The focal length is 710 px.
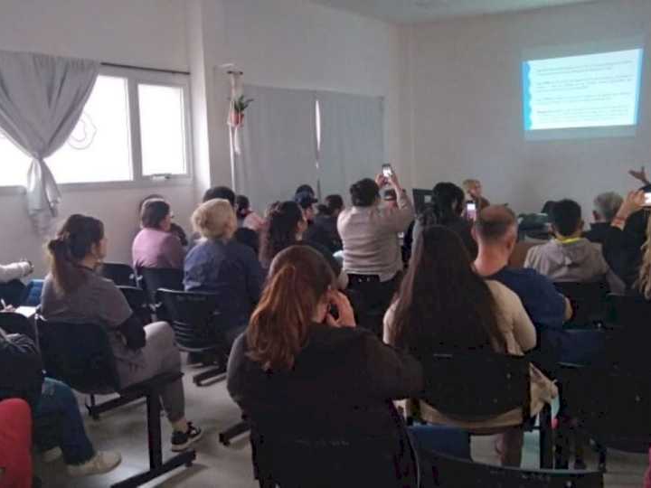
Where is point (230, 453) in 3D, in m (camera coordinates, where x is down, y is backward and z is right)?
(1.02, -3.42, -0.46)

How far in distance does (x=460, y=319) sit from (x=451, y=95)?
24.3ft

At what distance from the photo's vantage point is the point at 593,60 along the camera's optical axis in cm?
826

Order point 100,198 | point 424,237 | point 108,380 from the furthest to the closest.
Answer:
point 100,198, point 108,380, point 424,237

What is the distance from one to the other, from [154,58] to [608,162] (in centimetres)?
531

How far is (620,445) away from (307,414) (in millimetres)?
1341

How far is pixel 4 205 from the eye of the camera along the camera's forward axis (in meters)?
5.27

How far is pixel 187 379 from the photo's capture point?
462 centimetres

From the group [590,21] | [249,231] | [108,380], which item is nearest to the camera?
[108,380]

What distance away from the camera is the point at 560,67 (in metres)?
8.49

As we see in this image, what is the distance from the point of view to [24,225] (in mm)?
5394

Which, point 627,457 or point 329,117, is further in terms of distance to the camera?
point 329,117

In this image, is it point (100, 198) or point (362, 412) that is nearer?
point (362, 412)

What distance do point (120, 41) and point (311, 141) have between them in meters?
2.65

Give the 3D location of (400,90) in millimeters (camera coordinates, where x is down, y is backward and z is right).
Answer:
(-2082, -9641, 1012)

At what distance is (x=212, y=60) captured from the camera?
6718 mm

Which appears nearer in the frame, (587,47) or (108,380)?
(108,380)

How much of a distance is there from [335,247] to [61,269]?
300 cm

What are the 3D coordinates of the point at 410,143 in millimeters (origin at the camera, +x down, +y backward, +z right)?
(-1388, -9779, 1162)

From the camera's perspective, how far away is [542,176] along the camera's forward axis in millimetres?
8813

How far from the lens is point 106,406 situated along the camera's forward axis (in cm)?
396

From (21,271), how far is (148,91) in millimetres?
2598

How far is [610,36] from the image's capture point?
816cm
